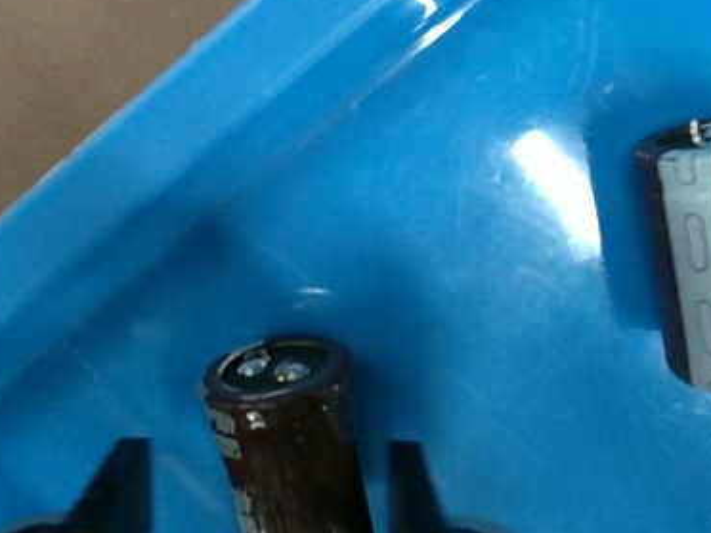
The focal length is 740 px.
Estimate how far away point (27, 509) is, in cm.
16.9
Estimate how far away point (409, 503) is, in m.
0.131
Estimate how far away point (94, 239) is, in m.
0.124
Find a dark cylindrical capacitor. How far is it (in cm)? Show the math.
Location: (276, 396)
Endpoints: (239, 513), (364, 494)
Span in pixels = sqrt((364 - 239)^2 + (513 - 494)^2) = 126 px
Actual span ≈ 2.4 cm
Distance = focal length * actual span / span in pixels = 740 * 2.4 / 126 = 14.1 cm
